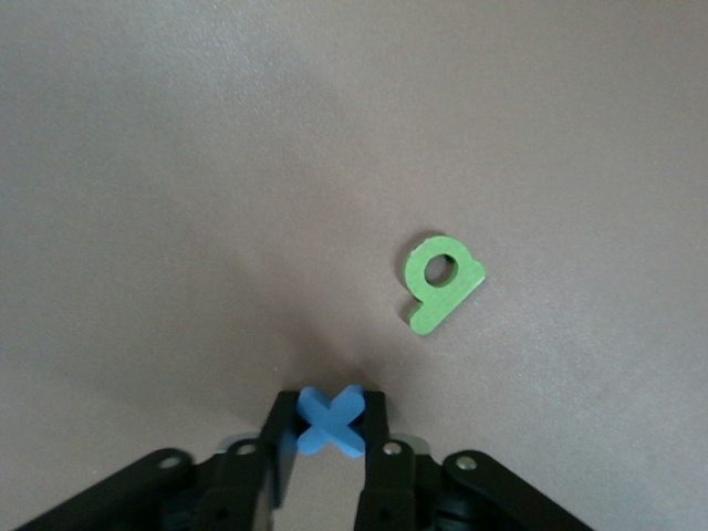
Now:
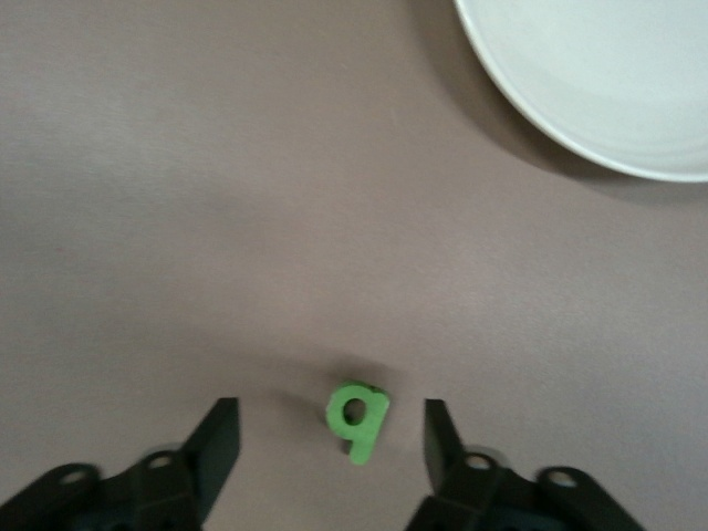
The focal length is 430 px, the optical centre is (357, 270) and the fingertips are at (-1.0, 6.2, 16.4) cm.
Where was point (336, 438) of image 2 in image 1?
[403, 293]
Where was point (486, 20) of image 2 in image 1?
out of view
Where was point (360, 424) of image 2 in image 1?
[440, 287]
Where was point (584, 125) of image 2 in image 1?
out of view
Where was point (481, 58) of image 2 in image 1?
out of view
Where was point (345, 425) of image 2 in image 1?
[423, 281]
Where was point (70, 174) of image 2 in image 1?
out of view
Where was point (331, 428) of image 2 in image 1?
[405, 278]
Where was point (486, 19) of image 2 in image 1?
out of view
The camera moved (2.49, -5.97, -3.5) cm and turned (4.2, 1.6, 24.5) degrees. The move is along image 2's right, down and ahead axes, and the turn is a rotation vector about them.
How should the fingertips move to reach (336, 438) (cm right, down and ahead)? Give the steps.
Match in image 1: (403, 293)
Lens distortion: small
Corrected for the turn = (403, 293) rotated by (-4.2, -1.6, -24.5) degrees = (403, 305)
Disparity in y = 305 - 438 = -133 px
Pixels from centre = 305 - 270 = 35 px
Depth = (focal length * move down - pixels from centre * move ahead) / disparity = (430 * (-5.97) - 35 * (-3.5)) / (-133) = (-2567.1 - (-122.5)) / (-133) = -2444.6 / (-133) = 18.4 cm
Right of the camera = (x - centre x) * depth / focal length = (336 - 357) * 18.4 / 430 = -0.9 cm
Down from the camera = (y - centre y) * depth / focal length = (438 - 270) * 18.4 / 430 = 7.2 cm
From the fingertips = (right, down, depth) - fingertips = (-0.9, 7.2, 18.4) - (-1.0, 6.2, 16.4) = (0.1, 1.0, 2.0) cm
Between the fingers? no
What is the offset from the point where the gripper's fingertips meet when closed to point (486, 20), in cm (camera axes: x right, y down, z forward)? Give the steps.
Match in image 1: out of view, so can't triangulate
Depth by eye: about 16.6 cm
Right of the camera: about 5.0 cm
Down from the camera: about -9.8 cm
From the fingertips = (right, down, depth) - fingertips = (5.0, -9.8, 16.6) - (-1.0, 6.2, 16.4) = (6.0, -16.0, 0.2) cm
Between the fingers? no
